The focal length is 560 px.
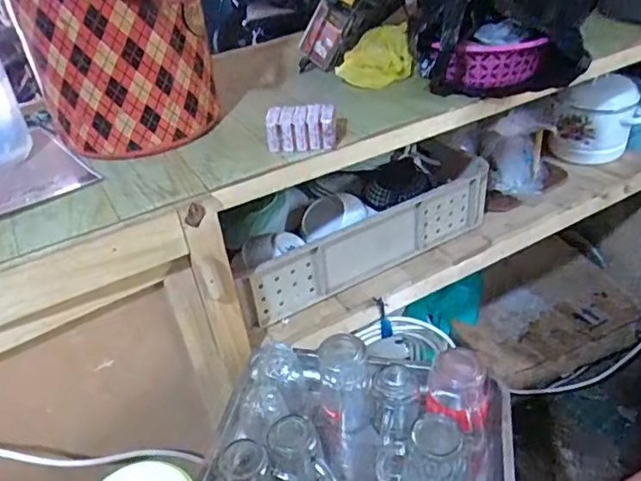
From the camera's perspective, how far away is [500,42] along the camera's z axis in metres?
0.89

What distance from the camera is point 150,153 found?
87.4 centimetres

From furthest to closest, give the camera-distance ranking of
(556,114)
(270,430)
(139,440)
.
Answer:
(556,114) > (139,440) > (270,430)

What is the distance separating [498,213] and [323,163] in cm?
53.4

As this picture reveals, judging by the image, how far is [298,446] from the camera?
711mm

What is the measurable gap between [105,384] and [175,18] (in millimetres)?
558

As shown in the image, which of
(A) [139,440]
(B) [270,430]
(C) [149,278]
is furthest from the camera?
(A) [139,440]

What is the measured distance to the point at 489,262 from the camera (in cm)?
117.7

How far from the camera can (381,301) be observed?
1052 millimetres

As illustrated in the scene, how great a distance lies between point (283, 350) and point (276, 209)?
1.487ft

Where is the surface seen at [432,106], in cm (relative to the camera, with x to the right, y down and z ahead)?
(19.4, -23.4, 97.3)

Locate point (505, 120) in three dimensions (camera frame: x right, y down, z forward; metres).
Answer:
(0.406, -0.264, 1.226)

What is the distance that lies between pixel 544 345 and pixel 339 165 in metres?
0.99

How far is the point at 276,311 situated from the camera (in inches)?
39.75

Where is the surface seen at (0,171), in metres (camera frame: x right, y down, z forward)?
(-0.503, -0.108, 0.877)

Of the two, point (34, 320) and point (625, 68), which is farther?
point (625, 68)

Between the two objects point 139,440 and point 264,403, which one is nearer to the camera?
point 264,403

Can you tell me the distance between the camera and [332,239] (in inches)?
39.77

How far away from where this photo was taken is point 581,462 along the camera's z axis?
1.49 metres

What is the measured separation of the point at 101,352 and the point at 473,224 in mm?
758

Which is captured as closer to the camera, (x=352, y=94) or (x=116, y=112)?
(x=116, y=112)

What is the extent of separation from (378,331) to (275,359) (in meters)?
0.35

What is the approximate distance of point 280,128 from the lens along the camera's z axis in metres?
0.83
